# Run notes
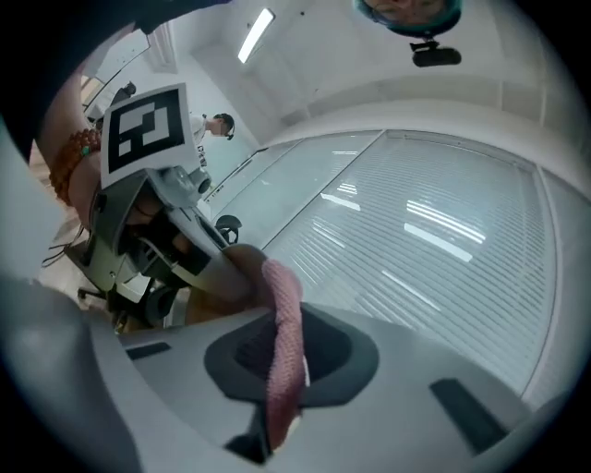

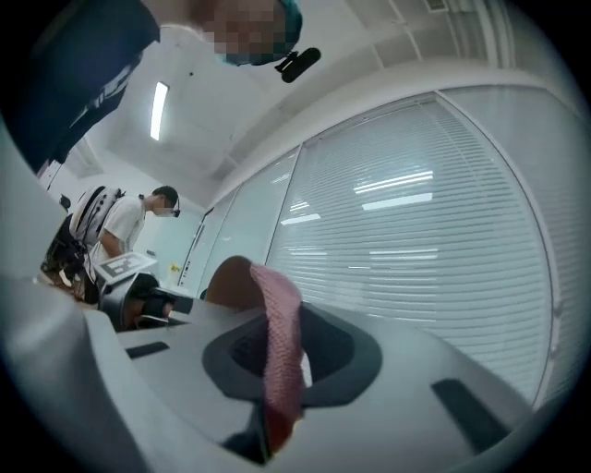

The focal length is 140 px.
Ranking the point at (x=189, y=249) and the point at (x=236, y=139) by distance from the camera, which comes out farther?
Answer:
The point at (x=189, y=249) is the more distant one.
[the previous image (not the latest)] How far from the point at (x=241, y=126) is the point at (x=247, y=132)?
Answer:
0.19 m
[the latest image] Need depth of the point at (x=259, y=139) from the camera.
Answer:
The point at (x=259, y=139) sits about 2.02 m away.
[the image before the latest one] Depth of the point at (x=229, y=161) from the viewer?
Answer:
2.84 m, roughly.
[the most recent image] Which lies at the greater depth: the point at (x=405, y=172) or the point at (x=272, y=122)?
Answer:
The point at (x=272, y=122) is farther.
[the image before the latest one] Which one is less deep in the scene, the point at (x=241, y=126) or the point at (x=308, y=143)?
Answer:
The closer one is the point at (x=308, y=143).
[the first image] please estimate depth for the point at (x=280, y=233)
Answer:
Roughly 0.70 m.
